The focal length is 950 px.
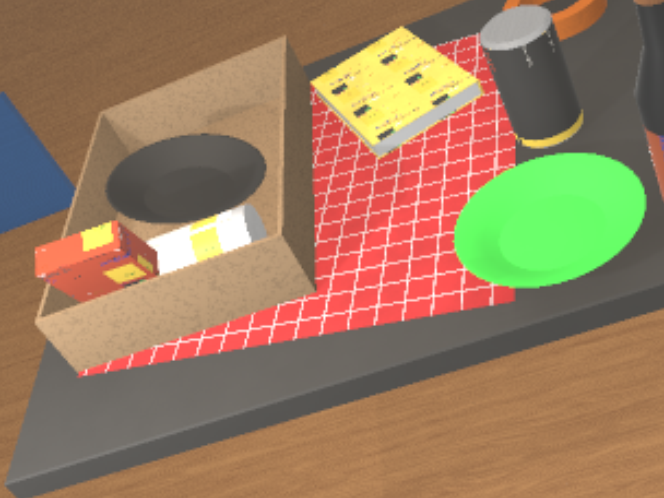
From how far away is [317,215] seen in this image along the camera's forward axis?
0.972m

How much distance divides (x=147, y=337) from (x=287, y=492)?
963 millimetres

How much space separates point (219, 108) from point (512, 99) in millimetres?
444

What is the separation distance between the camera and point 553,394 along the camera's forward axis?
5.631 feet

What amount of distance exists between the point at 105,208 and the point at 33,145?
1830mm

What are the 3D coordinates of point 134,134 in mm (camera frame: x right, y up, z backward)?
(-254, 147, -1209)

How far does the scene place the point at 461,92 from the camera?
0.998 metres

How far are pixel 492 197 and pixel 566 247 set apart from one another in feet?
0.307

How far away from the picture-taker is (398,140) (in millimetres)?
999

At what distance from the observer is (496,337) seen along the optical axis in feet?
2.503

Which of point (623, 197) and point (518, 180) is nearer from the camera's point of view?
point (623, 197)

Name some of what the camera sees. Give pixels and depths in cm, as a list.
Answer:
- can (531, 75): 84.3 cm
- book (396, 90): 104.6 cm
- plate (186, 178): 103.8 cm

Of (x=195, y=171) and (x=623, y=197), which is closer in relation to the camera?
(x=623, y=197)

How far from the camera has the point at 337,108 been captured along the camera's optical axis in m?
1.071

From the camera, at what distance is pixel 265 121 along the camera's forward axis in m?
1.151

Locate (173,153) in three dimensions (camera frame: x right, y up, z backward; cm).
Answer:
(-17.8, 10.7, -106.1)

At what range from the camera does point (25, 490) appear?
877 millimetres
